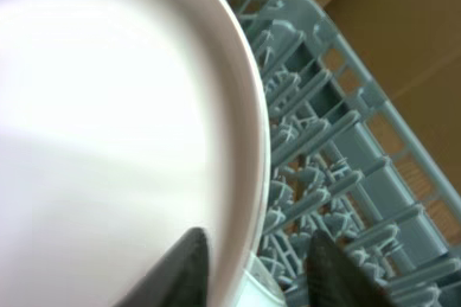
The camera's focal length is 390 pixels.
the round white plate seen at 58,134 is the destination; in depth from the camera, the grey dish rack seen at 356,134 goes closer
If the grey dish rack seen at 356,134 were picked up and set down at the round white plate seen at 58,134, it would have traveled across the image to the left.
